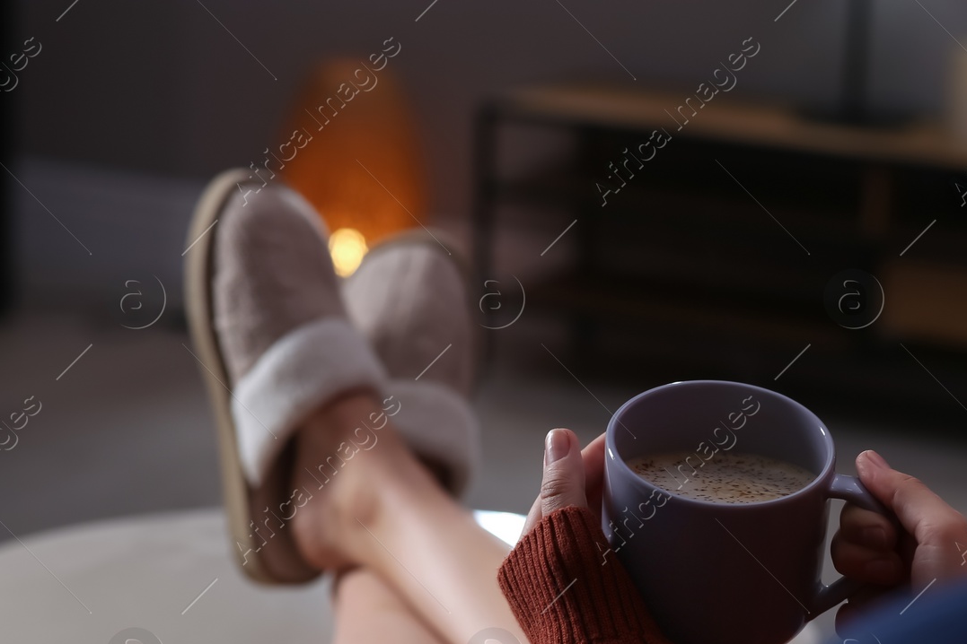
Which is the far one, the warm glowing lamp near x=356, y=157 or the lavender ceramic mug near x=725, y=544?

warm glowing lamp

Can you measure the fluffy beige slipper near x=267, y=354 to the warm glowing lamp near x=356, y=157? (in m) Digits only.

1.24

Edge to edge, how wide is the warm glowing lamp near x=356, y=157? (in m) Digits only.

0.16

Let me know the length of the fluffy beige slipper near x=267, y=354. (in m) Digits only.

0.24

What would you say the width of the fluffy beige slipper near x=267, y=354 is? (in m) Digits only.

0.10

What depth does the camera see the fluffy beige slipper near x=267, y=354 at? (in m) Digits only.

1.21

